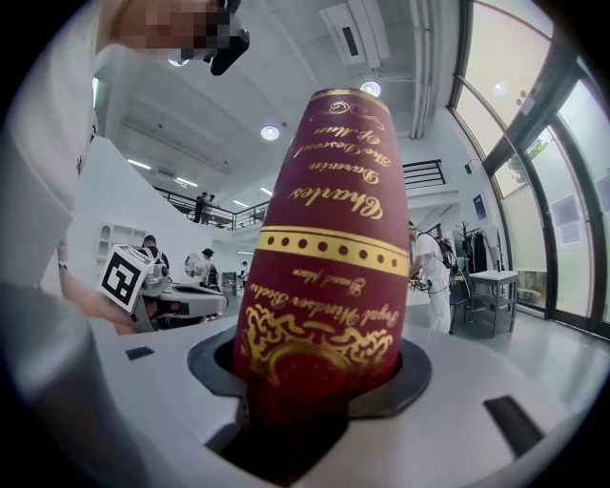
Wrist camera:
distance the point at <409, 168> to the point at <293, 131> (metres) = 3.95
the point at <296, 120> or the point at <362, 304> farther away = point at <296, 120>
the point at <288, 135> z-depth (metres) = 4.47
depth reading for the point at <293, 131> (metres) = 4.29
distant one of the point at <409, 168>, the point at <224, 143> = point at <224, 143>
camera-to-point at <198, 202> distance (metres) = 4.76
